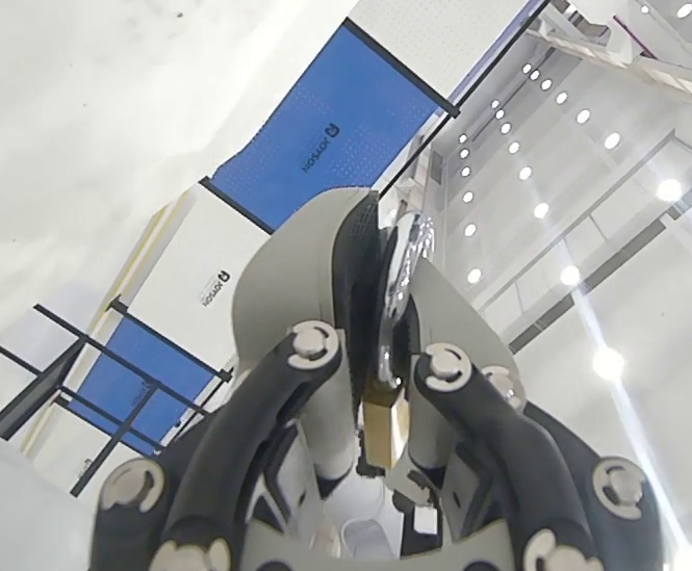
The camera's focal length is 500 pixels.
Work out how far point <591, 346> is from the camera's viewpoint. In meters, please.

About 8.88 m.

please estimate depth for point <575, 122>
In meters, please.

About 10.14 m.

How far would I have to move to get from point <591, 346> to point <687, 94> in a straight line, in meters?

About 5.19 m.

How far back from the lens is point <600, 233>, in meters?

About 9.23 m.

